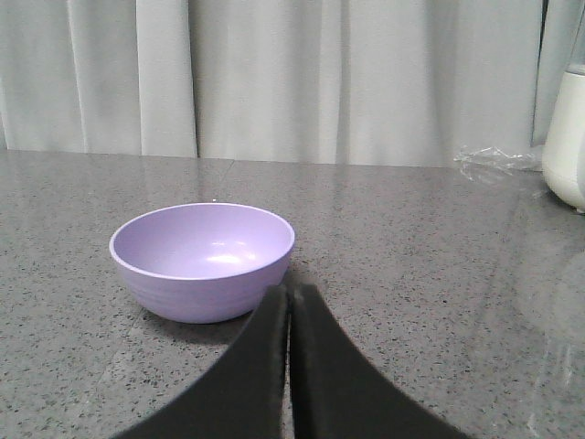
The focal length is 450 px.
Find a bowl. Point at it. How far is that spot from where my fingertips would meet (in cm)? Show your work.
Where the fingertips would meet: at (292, 320), depth: about 12.0 cm
Bowl: at (202, 260), depth: about 38.3 cm
Forward = object depth - fingertip depth = 38.3 - 12.0 = 26.3 cm
Right of the fingertips: about -7.5 cm
Down from the fingertips: about 1.5 cm
Distance = sqrt(forward^2 + right^2 + down^2) = sqrt(26.3^2 + (-7.5)^2 + 1.5^2) = 27.4 cm
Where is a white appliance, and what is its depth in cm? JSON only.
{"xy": [567, 137], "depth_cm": 54.9}
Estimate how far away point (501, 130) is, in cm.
75.8
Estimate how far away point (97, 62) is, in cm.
72.5
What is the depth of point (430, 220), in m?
0.537
